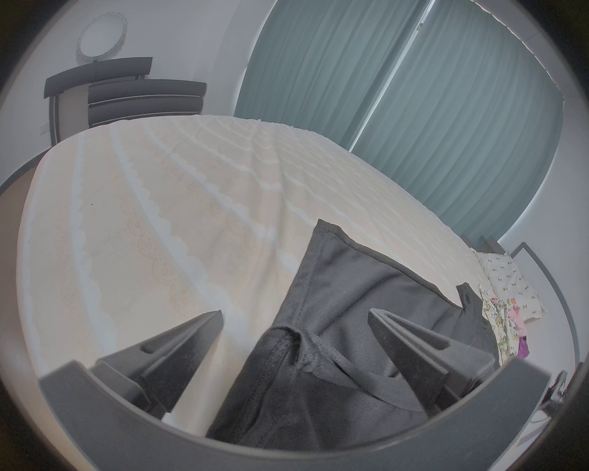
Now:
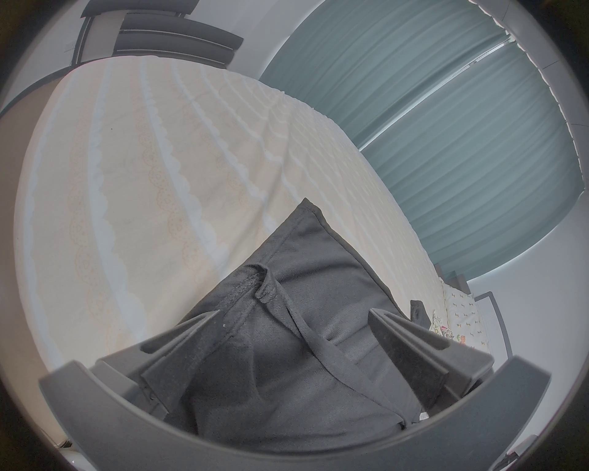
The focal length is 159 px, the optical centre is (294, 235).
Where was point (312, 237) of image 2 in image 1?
[341, 260]
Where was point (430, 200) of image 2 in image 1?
[434, 174]
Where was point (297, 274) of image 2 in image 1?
[338, 313]
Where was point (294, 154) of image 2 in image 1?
[291, 175]
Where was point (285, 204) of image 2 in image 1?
[299, 232]
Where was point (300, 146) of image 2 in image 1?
[293, 165]
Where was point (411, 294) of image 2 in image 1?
[454, 279]
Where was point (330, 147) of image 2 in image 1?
[323, 157]
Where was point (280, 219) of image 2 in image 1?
[299, 253]
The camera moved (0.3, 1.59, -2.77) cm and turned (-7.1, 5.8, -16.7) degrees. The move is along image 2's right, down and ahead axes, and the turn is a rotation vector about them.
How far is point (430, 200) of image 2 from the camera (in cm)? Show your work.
Same point in image 1: (434, 174)
Lens distortion: too large to triangulate
Estimated depth ≈ 115.7 cm
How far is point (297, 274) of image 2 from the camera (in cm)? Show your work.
Same point in image 1: (338, 313)
Lens distortion: too large to triangulate
Estimated depth ≈ 15.9 cm
